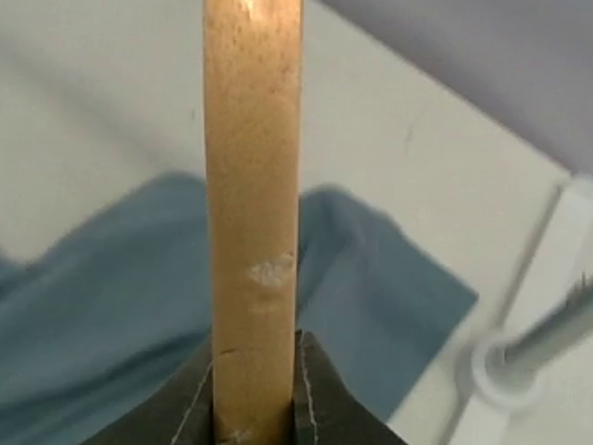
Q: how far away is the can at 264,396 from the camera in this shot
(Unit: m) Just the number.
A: no can in view
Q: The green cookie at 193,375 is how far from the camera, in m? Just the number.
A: not in view
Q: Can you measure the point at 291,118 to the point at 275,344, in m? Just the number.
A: 0.030
